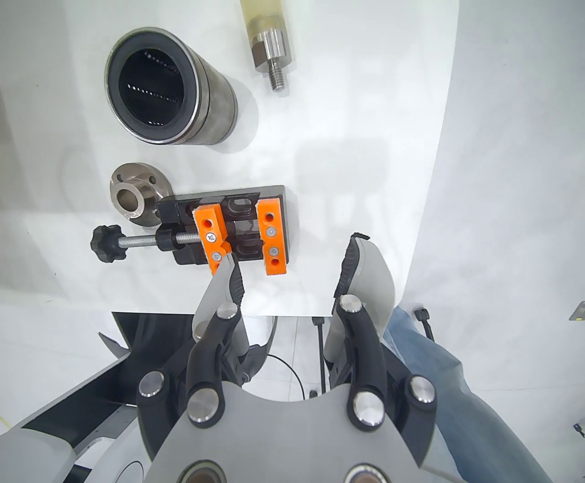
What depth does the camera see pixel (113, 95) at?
Roughly 10.7 cm
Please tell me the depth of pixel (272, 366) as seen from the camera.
Roughly 112.3 cm
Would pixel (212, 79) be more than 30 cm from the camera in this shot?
No
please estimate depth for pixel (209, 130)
Roughly 13.1 cm
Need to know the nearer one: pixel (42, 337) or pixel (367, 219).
Pixel (367, 219)
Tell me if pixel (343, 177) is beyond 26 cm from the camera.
No
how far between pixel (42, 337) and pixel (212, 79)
Roughly 174.7 cm
